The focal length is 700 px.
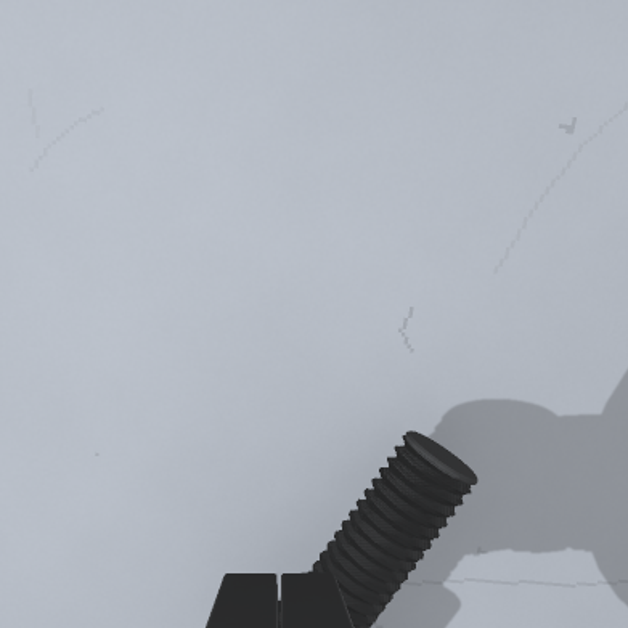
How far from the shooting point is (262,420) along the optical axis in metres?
0.136

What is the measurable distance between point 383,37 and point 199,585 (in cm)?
11.2

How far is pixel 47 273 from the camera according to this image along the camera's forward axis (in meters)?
0.127

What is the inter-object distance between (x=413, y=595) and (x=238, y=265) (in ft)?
0.259

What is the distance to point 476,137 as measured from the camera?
0.426 ft

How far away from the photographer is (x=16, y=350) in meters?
0.129

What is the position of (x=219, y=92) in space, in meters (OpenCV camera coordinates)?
(-0.017, -0.039, 0.124)

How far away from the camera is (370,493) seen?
0.128m

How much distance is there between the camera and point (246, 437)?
0.136 metres

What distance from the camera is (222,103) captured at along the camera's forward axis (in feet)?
0.410

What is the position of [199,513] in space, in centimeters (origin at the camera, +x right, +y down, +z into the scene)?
(-2.3, 4.1, 13.8)

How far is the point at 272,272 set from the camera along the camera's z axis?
131 millimetres
